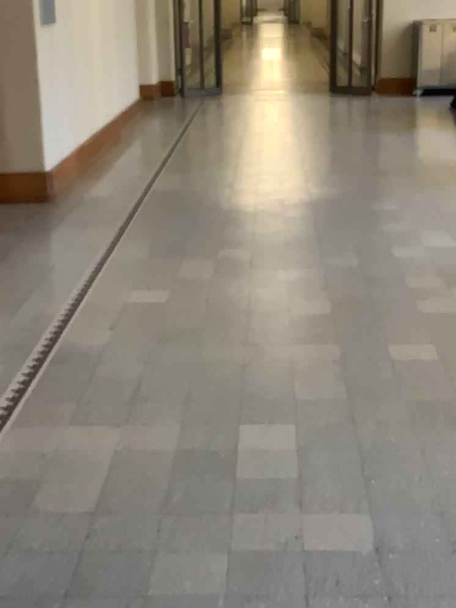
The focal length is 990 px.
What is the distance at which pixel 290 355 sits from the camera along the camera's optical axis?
4.05 meters

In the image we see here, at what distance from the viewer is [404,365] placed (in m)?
3.93

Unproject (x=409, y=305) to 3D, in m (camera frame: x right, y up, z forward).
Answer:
(0.85, -0.01, 4.62)

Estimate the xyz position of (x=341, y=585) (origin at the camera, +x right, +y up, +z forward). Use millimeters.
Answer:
(286, -708, 2524)

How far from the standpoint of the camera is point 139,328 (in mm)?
4386

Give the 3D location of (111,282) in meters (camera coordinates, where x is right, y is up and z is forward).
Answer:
(-0.59, 0.11, 5.00)

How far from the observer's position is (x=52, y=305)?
4711 mm

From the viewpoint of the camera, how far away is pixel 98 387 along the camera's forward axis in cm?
378

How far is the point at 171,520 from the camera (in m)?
2.84

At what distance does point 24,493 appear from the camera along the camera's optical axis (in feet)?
9.89

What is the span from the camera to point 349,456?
126 inches

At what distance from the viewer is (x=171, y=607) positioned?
8.03ft
